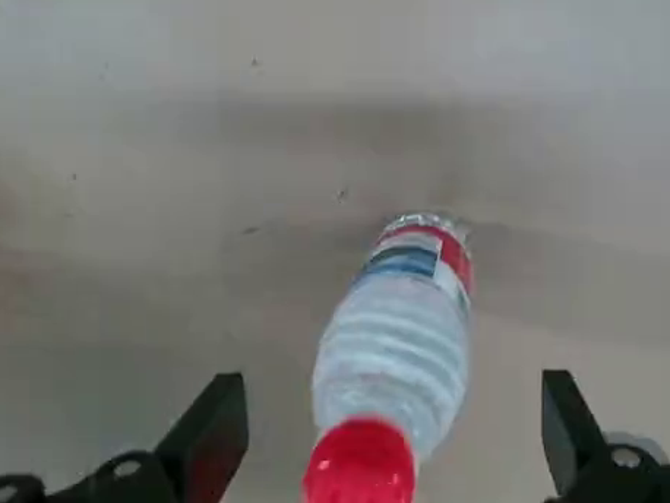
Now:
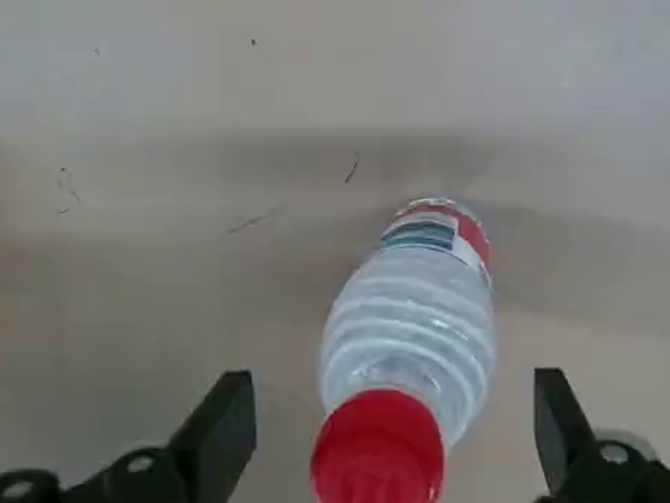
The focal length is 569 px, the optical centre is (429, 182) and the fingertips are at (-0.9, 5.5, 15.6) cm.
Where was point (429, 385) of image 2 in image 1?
[403, 412]
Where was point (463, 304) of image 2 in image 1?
[436, 339]
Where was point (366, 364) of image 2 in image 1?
[351, 392]
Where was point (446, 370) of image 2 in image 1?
[420, 399]
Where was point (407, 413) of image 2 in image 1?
[383, 441]
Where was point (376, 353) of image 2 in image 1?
[359, 383]
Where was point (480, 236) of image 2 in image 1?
[462, 255]
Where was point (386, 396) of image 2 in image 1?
[366, 426]
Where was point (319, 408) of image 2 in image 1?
[312, 425]
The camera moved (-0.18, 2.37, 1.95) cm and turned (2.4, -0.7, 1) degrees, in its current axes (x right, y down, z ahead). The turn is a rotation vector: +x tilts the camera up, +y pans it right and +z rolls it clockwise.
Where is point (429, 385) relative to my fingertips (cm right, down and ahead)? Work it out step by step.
In image 1: (403, 412)
Lens distortion: small
Without the rotation = (403, 412) rotated by (-2.4, 0.7, -1) degrees = (414, 440)
Shift in y = 440 - 385 = 55 px
Pixels from centre = 440 - 182 = 258 px
Depth = (focal length * move down - pixels from centre * move ahead) / shift = (569 * 2.37 - 258 * 1.95) / 55 = (1348.53 - 503.1) / 55 = 845.43 / 55 = 15.4 cm
Right of the camera = (x - centre x) * depth / focal length = (429 - 429) * 15.4 / 569 = 0.0 cm
Down from the camera = (y - centre y) * depth / focal length = (385 - 182) * 15.4 / 569 = 5.5 cm
Offset = (right, down, depth) - fingertips = (0.0, 5.5, 15.4) - (-0.9, 5.5, 15.6) = (0.9, 0.0, -0.2) cm
Is that point where the fingertips would close? yes
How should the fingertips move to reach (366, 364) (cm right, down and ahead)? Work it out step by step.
In image 1: (351, 392)
Lens distortion: small
Without the rotation = (351, 392) rotated by (-2.4, 0.7, -1) degrees = (361, 420)
Shift in y = 420 - 364 = 56 px
Pixels from centre = 420 - 182 = 238 px
Depth = (focal length * move down - pixels from centre * move ahead) / shift = (569 * 2.37 - 238 * 1.95) / 56 = (1348.53 - 464.1) / 56 = 884.43 / 56 = 15.8 cm
Right of the camera = (x - centre x) * depth / focal length = (366 - 429) * 15.8 / 569 = -1.7 cm
Down from the camera = (y - centre y) * depth / focal length = (364 - 182) * 15.8 / 569 = 5.1 cm
Offset = (right, down, depth) - fingertips = (-1.7, 5.1, 15.8) - (-0.9, 5.5, 15.6) = (-0.8, -0.4, 0.2) cm
Is that point where the fingertips would close? yes
